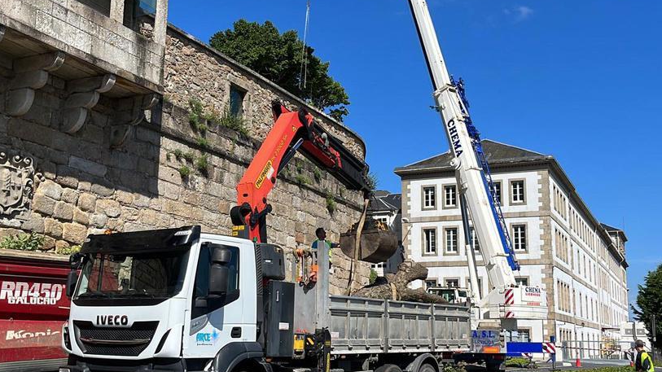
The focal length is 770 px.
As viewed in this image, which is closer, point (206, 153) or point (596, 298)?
point (206, 153)

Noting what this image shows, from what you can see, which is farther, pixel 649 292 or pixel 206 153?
pixel 649 292

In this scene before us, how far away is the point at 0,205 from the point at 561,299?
47879 millimetres

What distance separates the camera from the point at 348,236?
18.7 meters

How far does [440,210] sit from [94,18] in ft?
145

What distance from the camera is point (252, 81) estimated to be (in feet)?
65.7

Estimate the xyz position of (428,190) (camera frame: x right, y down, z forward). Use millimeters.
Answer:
(7219, 360, 56810)

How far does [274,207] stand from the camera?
65.3 feet

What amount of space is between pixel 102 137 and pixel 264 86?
6295 mm

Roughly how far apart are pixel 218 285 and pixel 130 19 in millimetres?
7930

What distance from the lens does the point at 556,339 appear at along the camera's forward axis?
52.5 metres

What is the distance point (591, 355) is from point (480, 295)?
33.5 meters

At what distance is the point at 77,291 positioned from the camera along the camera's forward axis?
9.81 metres

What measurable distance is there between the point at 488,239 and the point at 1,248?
16.6 meters

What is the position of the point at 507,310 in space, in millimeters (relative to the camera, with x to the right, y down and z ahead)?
(5546, 3911, 24159)

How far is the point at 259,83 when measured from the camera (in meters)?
20.4

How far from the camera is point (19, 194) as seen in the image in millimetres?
13122

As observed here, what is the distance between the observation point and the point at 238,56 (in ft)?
136

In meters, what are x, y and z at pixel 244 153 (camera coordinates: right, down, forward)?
(-2.16, -0.82, 19.20)

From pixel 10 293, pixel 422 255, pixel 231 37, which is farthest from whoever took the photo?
pixel 422 255

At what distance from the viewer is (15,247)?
41.5 ft

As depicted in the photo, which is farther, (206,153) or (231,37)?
(231,37)

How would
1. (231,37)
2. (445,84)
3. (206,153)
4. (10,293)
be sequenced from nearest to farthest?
(10,293) → (206,153) → (445,84) → (231,37)
